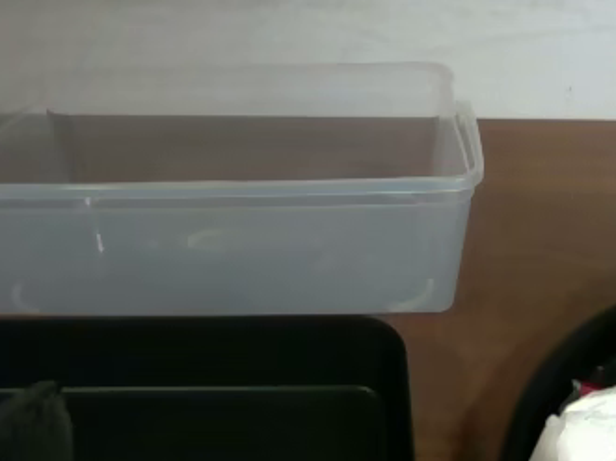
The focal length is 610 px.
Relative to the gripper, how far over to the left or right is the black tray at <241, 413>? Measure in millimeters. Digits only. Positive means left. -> 62
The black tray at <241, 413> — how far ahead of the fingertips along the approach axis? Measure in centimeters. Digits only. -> 14.9
